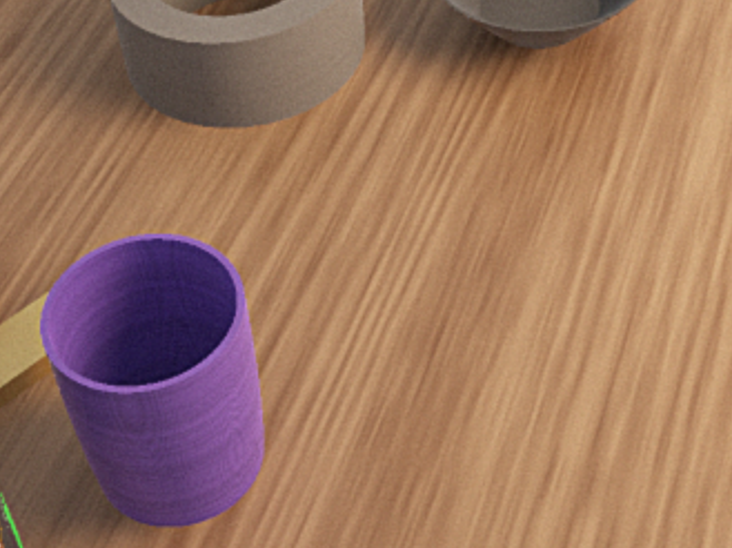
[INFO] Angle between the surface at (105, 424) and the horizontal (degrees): 89 deg
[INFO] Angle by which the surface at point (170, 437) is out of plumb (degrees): 1 deg
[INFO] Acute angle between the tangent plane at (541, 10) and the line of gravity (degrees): 90 deg
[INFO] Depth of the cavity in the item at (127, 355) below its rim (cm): 7.2 centimeters
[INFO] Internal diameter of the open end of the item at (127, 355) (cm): 6.1 centimeters
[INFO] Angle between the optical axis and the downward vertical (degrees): 42 deg
